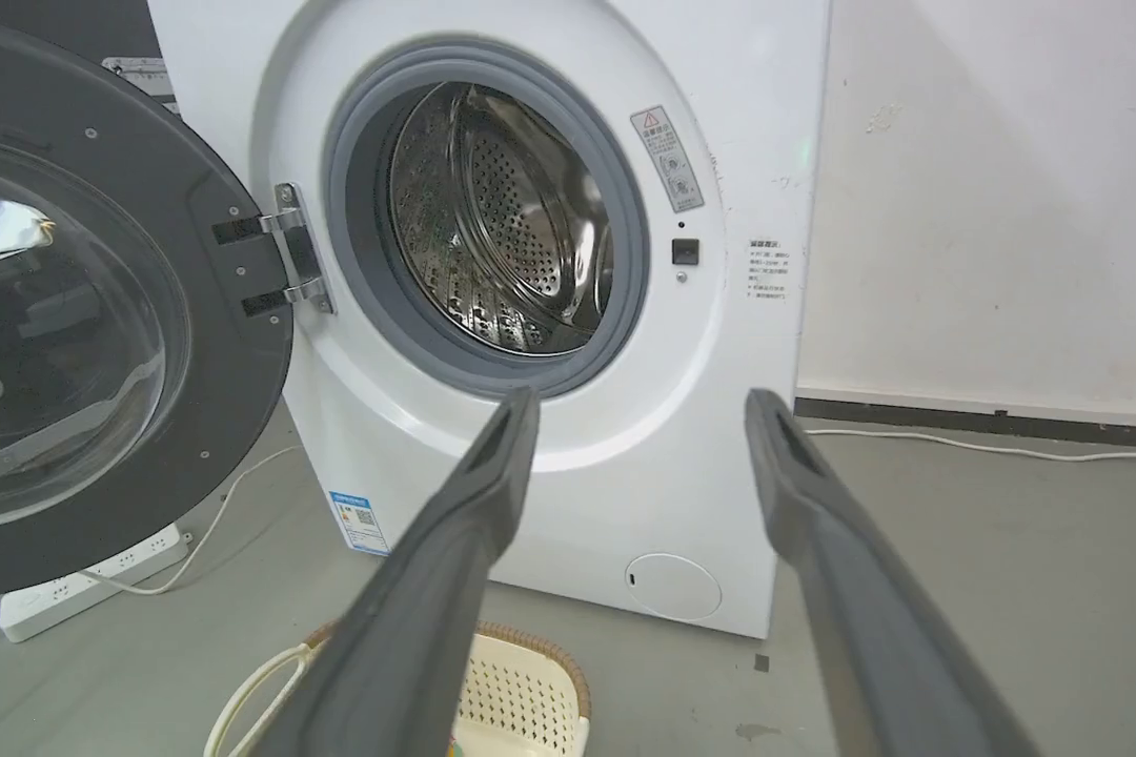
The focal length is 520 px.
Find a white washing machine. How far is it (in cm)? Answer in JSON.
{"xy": [525, 166], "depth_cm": 80.7}
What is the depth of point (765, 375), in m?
0.43
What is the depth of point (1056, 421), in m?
0.89
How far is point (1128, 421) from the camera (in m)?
0.85
